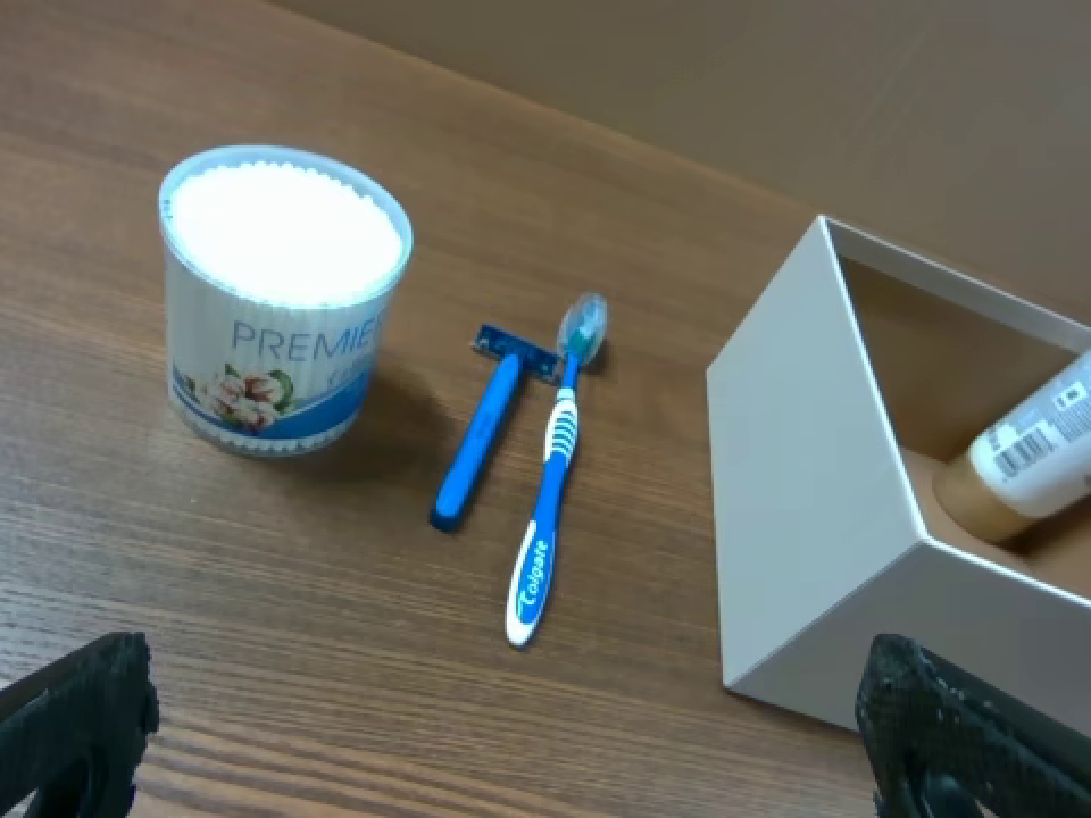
(1) Hey, can you tell me if the round white-lidded jar at [285, 228] is narrower than 10 cm?
Solution: yes
(2) Would the robot find the container at [269, 355] too wide for its fingers, which open to 10 cm?
Solution: no
(3) Which way along the image's horizontal axis does the blue toothbrush at [587, 319] need to go to meet the container at [269, 355]? Reply with left or right.
Solution: left
(4) Judging by the photo, is the round white-lidded jar at [285, 228] more to the left or more to the right than the blue toothbrush at [587, 319]?
Solution: left
(5) would the container at [269, 355] travel farther from the camera or closer to it on its way to the blue toothbrush at [587, 319]?
Solution: farther
(6) depth check: moving the round white-lidded jar at [285, 228] to the blue toothbrush at [587, 319], does it go closer to the camera or farther from it?
Solution: farther
